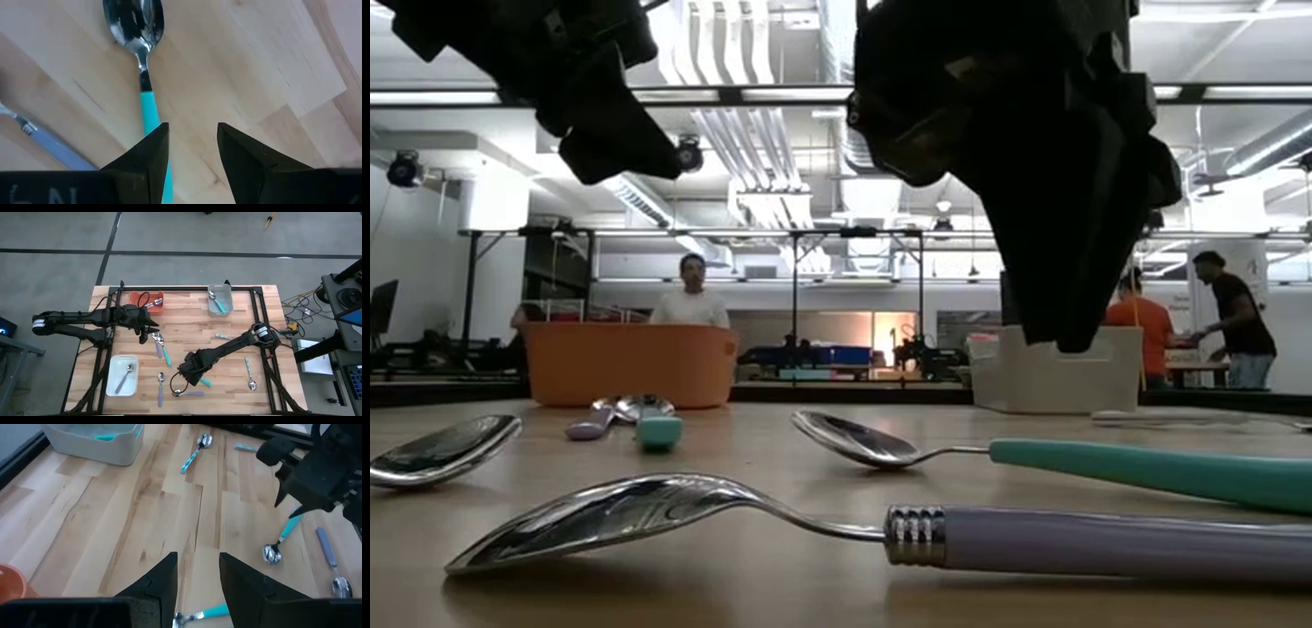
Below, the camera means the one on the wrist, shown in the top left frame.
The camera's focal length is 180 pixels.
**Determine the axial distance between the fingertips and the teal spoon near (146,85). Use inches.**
1.4 in.

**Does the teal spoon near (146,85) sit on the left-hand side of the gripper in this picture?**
Yes.

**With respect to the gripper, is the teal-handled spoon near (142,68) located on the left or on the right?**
Left.

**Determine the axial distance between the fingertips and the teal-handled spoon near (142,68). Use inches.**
1.5 in.

